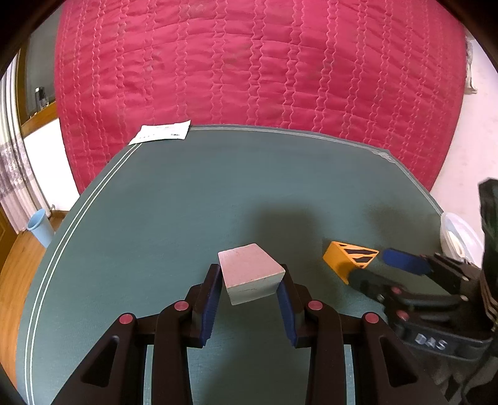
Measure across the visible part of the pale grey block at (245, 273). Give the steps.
Real size ≈ 3.2 cm
Opposite edges: (223, 279), (280, 265)
Size in the image = √((280 - 223)² + (279 - 265)²) = 59 px
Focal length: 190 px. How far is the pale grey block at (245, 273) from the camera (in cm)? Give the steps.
Distance = focal length × real size / size in the image = 190 × 3.2 / 59 = 10.3 cm
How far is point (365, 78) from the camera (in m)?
0.39
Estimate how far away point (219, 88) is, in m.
0.42
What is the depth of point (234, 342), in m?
0.13
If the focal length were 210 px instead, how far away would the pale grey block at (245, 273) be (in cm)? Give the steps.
Distance = focal length × real size / size in the image = 210 × 3.2 / 59 = 11.4 cm
